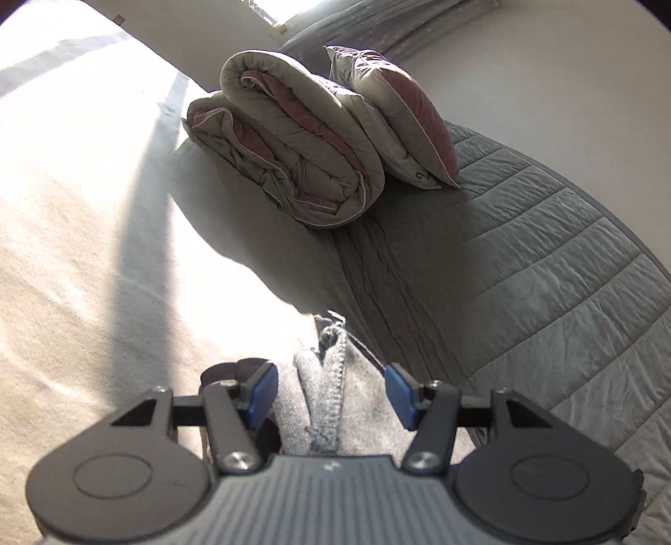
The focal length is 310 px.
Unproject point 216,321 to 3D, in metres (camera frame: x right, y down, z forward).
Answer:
(-0.115, 0.026, 0.303)

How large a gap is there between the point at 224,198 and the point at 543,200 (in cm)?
71.3

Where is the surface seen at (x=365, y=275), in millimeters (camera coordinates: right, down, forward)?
(77, -44, 703)

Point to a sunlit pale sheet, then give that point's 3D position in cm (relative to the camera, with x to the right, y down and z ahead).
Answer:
(63, 251), at (-22.0, -3.6, 18.7)

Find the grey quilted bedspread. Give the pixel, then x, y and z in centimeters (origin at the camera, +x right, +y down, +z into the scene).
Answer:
[524,251], at (40.8, -9.3, 56.8)

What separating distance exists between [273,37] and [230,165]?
1.633m

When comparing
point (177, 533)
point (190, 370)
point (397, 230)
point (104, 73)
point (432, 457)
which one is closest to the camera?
point (177, 533)

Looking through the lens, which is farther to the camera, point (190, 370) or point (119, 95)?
point (119, 95)

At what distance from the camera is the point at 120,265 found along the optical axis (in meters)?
0.237

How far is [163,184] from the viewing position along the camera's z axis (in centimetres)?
36.6

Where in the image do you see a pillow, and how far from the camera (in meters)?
[399,117], 0.632 meters

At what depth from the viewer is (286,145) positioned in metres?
0.636

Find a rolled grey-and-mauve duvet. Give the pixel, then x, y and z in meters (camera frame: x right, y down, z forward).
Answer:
(289, 146), at (-0.089, -0.327, 0.634)

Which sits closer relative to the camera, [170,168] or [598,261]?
[170,168]

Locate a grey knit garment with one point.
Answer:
(335, 377)

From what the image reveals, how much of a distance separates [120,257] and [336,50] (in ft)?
3.524

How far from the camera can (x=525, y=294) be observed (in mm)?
515

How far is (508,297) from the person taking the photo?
52.8 cm

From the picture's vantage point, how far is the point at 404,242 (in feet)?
2.379

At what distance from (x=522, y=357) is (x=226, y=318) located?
0.460 metres

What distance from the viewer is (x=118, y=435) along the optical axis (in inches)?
2.37

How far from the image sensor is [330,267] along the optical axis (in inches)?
26.17
